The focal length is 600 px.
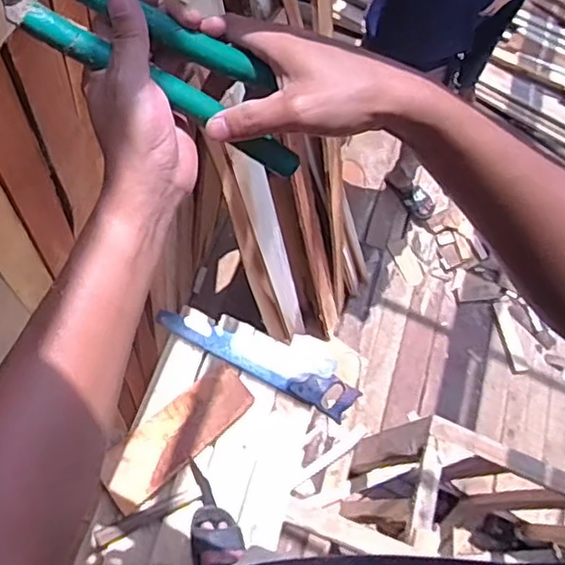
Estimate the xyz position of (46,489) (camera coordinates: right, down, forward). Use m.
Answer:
(-0.122, 0.103, 0.322)

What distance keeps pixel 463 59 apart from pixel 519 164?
1.766m

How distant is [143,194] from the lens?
0.339 metres

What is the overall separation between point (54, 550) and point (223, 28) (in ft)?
0.991

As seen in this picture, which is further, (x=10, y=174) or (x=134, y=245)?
(x=10, y=174)

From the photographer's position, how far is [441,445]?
161.6 centimetres

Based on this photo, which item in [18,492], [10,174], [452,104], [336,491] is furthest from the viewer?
[336,491]

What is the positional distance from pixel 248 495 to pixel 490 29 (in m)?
1.423

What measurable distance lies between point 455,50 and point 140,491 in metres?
1.499

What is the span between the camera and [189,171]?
36.3 cm

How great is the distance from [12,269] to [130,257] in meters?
0.397

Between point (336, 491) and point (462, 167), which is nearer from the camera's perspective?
point (462, 167)

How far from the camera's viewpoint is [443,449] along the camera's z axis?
1.608 m

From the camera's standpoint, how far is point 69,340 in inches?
12.90

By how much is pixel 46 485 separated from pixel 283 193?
1347mm

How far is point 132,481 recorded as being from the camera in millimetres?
1351

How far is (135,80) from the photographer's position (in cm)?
32.1

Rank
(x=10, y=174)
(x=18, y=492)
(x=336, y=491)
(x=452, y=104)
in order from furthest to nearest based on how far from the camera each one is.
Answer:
(x=336, y=491) > (x=10, y=174) > (x=452, y=104) > (x=18, y=492)

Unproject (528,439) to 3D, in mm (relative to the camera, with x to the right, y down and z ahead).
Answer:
(840, 512, 2462)

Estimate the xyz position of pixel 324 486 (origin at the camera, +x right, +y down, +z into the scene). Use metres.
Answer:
(0.119, 0.664, 2.305)

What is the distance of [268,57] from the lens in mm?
352

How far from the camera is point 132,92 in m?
0.321

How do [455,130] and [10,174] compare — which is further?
[10,174]
